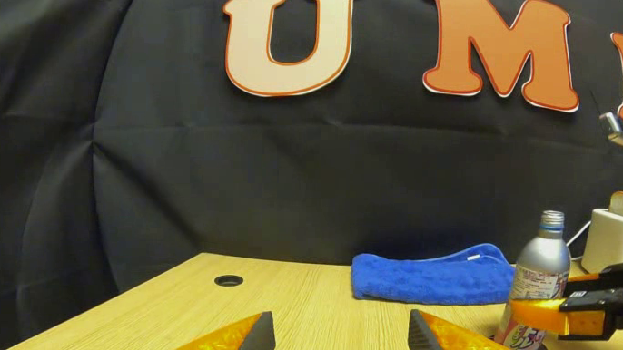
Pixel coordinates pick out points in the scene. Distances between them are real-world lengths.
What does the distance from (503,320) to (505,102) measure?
1.472 ft

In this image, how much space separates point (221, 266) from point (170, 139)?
0.342 meters

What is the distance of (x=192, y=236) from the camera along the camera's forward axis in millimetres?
645

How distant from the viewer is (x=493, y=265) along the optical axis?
0.447m

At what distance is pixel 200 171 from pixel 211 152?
0.055 m

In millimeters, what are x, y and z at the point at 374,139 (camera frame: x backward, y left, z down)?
(-541, -119, -79)

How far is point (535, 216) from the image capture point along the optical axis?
481 millimetres

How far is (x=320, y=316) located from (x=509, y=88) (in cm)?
57.3

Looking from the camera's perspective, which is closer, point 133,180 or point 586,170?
point 586,170

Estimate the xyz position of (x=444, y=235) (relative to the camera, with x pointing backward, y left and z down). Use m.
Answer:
(-0.542, -0.274, 0.139)

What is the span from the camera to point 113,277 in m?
0.607

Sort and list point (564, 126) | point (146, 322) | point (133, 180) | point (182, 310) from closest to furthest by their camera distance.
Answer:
1. point (146, 322)
2. point (182, 310)
3. point (564, 126)
4. point (133, 180)

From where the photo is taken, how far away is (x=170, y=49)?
23.15 inches

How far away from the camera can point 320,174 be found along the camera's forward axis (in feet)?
1.877

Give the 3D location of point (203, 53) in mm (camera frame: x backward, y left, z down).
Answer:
(-585, 252, -321)

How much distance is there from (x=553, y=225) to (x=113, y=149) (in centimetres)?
82.1

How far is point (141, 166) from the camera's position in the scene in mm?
599

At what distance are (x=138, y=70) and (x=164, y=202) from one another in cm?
37.7

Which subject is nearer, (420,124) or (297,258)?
(420,124)

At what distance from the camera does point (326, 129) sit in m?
0.556

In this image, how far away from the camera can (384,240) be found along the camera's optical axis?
57.0 centimetres

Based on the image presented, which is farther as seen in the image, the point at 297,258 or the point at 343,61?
the point at 297,258

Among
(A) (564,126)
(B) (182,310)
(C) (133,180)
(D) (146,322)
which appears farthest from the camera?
(C) (133,180)
